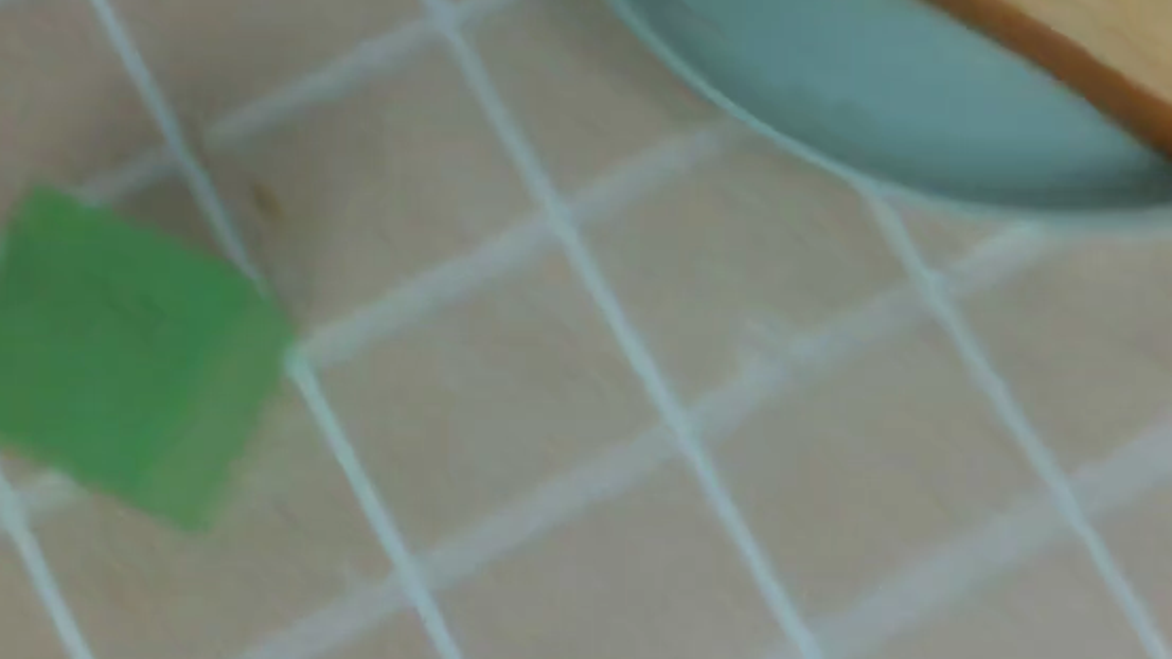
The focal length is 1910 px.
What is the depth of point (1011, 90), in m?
0.328
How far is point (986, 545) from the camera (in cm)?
30.8
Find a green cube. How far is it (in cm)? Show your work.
Position in the image: (111, 359)
Opposite edges: (61, 470), (168, 235)
Size in pixels = sqrt((168 - 61)^2 + (470 - 235)^2) = 258 px
Real size ≈ 3.7 cm
Depth = focal length * real size / size in pixels = 1910 * 3.7 / 258 = 27.4 cm
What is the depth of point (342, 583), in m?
0.304
